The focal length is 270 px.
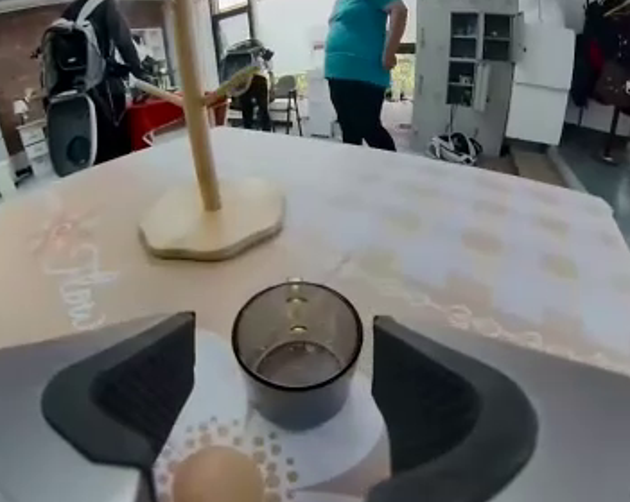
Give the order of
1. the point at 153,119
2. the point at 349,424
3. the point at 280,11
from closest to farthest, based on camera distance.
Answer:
the point at 349,424 < the point at 153,119 < the point at 280,11

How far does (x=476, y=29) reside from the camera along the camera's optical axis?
1.755 m

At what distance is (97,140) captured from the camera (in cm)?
111.5

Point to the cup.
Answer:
(298, 350)

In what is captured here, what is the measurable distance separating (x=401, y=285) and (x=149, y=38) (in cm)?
579.2

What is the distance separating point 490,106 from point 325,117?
1.880 metres

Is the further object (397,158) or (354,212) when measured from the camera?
(397,158)

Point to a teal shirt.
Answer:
(359, 33)

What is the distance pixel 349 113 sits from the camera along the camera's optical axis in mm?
1640

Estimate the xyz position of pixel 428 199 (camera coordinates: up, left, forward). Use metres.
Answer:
(0.055, -0.130, 0.299)

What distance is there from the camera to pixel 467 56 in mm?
1944

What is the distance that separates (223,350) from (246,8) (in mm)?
4914

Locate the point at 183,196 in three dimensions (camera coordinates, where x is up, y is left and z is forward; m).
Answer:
(0.062, 0.157, 0.298)

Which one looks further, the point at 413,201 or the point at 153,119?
the point at 153,119

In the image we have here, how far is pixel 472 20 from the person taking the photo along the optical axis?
5.618 feet

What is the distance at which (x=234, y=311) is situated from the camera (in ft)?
0.609

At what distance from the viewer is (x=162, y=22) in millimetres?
3453

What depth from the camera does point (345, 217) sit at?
0.904 ft

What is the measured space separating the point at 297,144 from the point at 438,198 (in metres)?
0.294
